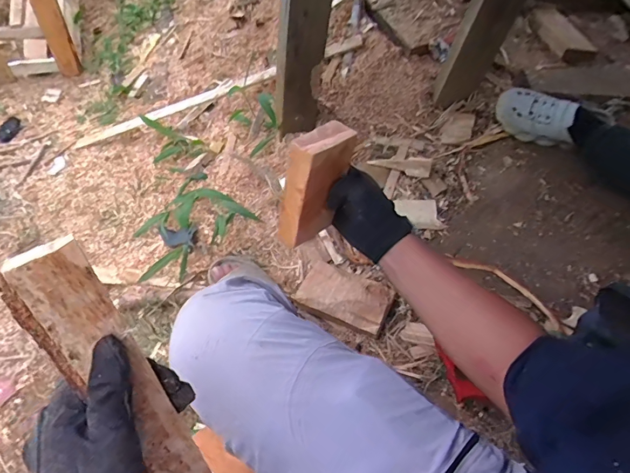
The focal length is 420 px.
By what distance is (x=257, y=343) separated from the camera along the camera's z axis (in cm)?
45.7

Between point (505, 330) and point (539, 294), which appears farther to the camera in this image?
point (539, 294)

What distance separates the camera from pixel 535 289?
91.6 cm

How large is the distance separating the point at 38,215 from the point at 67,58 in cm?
78.4

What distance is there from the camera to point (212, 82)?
148.1 cm

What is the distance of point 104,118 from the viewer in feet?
5.199

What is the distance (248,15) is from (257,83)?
423 mm

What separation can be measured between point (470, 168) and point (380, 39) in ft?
1.474

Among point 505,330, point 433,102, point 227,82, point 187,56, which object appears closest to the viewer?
point 505,330

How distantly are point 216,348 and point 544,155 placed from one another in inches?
37.01

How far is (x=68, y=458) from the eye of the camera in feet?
0.913

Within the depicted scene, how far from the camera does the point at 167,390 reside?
1.162 ft

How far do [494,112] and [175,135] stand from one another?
3.134ft

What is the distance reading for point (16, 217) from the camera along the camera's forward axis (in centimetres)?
128.1

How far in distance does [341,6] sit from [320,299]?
890 millimetres

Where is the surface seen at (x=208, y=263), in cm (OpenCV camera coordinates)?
(-27.6, 6.9, 108.8)

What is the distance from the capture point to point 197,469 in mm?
414

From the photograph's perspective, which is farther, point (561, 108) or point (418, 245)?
point (561, 108)

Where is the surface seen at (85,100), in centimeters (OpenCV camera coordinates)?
(-91.3, -54.0, 167.0)

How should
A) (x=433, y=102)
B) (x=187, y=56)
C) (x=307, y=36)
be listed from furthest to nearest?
(x=187, y=56) > (x=433, y=102) > (x=307, y=36)

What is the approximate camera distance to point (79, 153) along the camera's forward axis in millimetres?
1441

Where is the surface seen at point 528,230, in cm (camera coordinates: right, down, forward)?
(49.1, -1.4, 96.7)

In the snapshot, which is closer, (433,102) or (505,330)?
(505,330)
